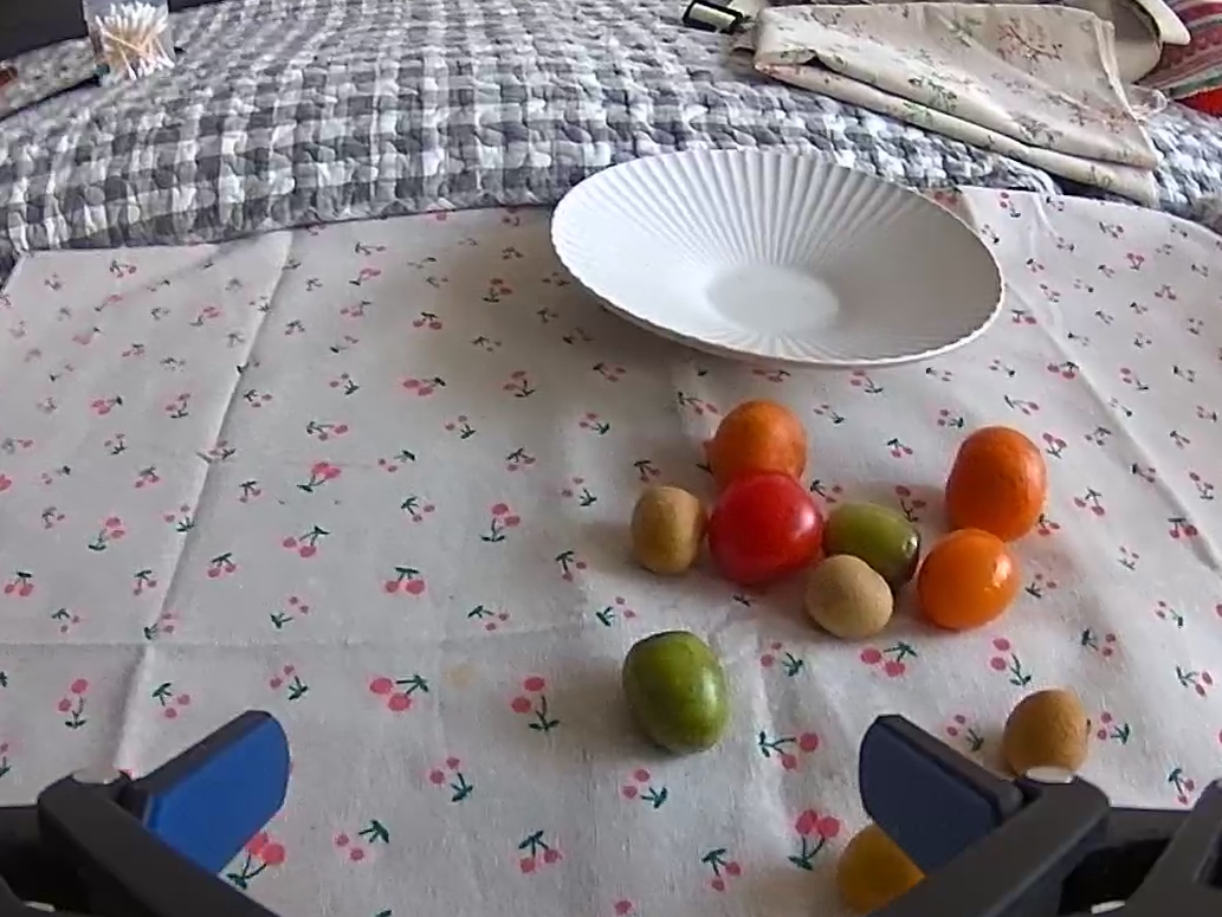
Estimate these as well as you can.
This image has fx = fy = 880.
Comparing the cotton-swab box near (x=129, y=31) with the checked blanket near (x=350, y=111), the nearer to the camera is the checked blanket.
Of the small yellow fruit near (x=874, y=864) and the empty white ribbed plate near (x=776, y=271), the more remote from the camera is the empty white ribbed plate.
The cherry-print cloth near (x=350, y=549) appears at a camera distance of 30.9 centimeters.
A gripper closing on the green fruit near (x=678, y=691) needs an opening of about 2.9 centimeters.
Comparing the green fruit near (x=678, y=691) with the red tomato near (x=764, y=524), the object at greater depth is the red tomato.
